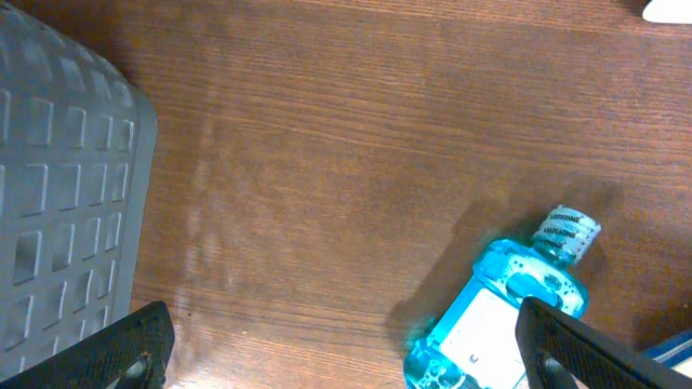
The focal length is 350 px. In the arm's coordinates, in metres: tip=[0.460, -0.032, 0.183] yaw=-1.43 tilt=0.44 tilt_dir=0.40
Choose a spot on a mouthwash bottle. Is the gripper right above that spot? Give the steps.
Mouthwash bottle: pixel (465, 357)
Going straight down, the gripper lands at: (372, 228)
Gap right in the image ≈ 0.069 m
Gap up in the image ≈ -0.086 m
Image right, in the arm's axes = (cos(yaw), sin(yaw)) = (cos(-1.43), sin(-1.43)) = (0.140, -0.990)
Image up, in the arm's axes = (-sin(yaw), cos(yaw)) = (0.990, 0.140)
Move = gap right × image right + gap up × image up = 0.069 × (0.140, -0.990) + (-0.086) × (0.990, 0.140) = (-0.075, -0.080) m
New position = tip + move = (0.460, -0.032) + (-0.075, -0.080) = (0.385, -0.112) m
Length of the move = √((-0.075)² + (-0.080)²) = 0.110 m
Lined up (within 0.02 m)? 0.110 ≥ 0.02, so no
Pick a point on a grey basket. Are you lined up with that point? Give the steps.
Grey basket: pixel (78, 118)
Going straight down, the gripper lands at: (372, 228)
Gap right in the image ≈ -0.177 m
Gap up in the image ≈ 0.075 m
Image right, in the arm's axes = (cos(yaw), sin(yaw)) = (cos(-1.43), sin(-1.43)) = (0.140, -0.990)
Image up, in the arm's axes = (-sin(yaw), cos(yaw)) = (0.990, 0.140)
Move = gap right × image right + gap up × image up = -0.177 × (0.140, -0.990) + 0.075 × (0.990, 0.140) = (0.049, 0.186) m
New position = tip + move = (0.460, -0.032) + (0.049, 0.186) = (0.509, 0.154) m
Length of the move = √(0.049² + 0.186²) = 0.192 m
Lined up (within 0.02 m)? 0.192 ≥ 0.02, so no
